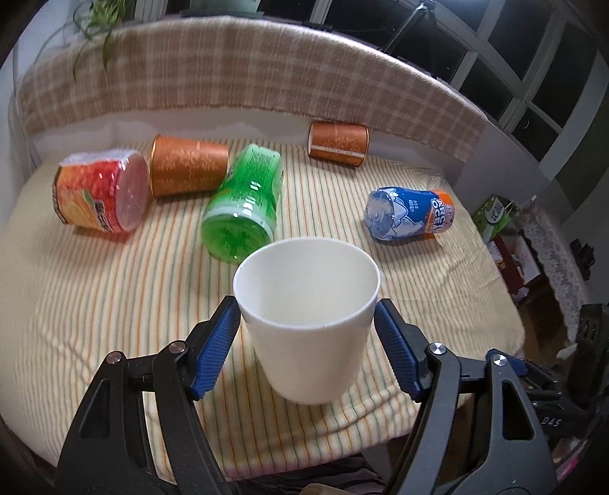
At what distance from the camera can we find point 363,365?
187 millimetres

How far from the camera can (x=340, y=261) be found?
0.134 meters

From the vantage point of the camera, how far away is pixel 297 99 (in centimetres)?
29.9

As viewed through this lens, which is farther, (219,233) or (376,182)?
(376,182)

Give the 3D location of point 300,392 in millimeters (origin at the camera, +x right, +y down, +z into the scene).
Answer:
(-2, 84, 111)

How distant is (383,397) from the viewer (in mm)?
169

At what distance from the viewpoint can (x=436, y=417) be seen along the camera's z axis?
0.040m

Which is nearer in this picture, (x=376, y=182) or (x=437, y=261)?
(x=437, y=261)

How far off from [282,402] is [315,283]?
0.106 metres

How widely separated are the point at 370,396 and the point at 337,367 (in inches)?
4.42

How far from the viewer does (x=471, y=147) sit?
40.3 centimetres

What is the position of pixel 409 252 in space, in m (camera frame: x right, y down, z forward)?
(0.140, 0.015, 0.291)

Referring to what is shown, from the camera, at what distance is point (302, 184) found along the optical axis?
0.312 m

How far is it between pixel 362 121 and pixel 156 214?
0.337m

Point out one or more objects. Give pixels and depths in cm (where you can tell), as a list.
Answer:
- blue can (411, 213): 24.9 cm
- red-orange jar (99, 194)
- checked backrest (247, 72): 24.9 cm
- green bottle (244, 206): 17.9 cm
- plain white cup (308, 343): 8.7 cm

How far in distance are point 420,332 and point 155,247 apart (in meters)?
0.232

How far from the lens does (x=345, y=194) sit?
324mm

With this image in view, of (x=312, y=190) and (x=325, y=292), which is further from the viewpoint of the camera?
(x=312, y=190)
